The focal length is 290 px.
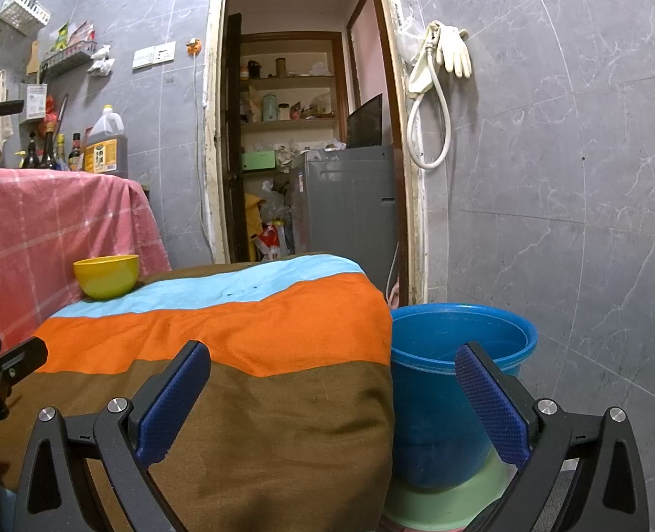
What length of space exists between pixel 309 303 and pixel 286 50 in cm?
244.8

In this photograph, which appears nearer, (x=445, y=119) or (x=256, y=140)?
(x=445, y=119)

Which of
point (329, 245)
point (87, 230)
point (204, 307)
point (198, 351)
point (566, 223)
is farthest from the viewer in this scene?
point (329, 245)

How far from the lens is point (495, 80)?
615 mm

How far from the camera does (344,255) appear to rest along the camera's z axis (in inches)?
54.97

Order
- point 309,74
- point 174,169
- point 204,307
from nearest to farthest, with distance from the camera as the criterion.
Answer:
point 204,307 < point 174,169 < point 309,74

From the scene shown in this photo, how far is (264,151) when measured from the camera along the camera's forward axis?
2.040m

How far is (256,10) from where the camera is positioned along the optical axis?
5.093 ft

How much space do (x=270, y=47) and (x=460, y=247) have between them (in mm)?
2143

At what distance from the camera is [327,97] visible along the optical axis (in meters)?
2.091

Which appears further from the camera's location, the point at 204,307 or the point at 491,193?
the point at 491,193

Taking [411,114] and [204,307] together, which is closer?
[204,307]

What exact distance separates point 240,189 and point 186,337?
1586 millimetres

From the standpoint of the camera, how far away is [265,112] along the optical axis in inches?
78.63

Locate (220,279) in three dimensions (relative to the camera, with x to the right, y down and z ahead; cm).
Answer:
(-18.1, 2.3, 47.2)

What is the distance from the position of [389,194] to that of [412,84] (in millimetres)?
629

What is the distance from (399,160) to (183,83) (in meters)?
0.853

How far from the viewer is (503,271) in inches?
29.69

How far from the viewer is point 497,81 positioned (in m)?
0.607

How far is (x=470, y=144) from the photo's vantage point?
32.20 inches

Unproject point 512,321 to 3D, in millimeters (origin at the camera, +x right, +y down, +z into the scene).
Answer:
(319, 97, 428)

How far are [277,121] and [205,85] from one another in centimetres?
130.9

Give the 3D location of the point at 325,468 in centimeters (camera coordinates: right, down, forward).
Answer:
(-0.1, 13.4, 16.1)
